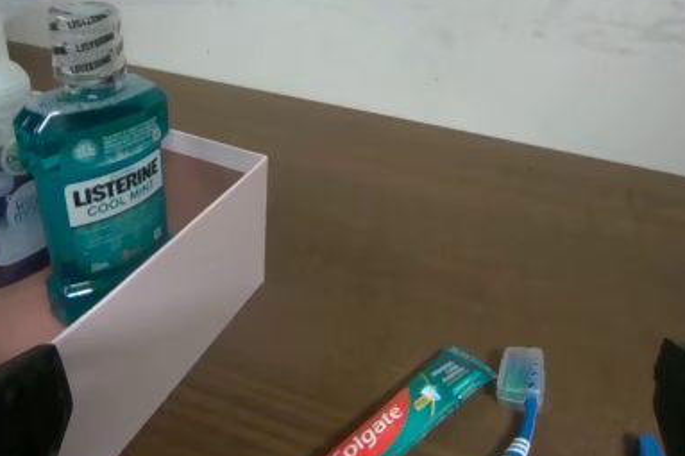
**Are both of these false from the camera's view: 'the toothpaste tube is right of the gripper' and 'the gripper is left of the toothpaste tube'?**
no

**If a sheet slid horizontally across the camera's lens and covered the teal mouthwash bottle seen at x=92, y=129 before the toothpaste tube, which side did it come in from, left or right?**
left

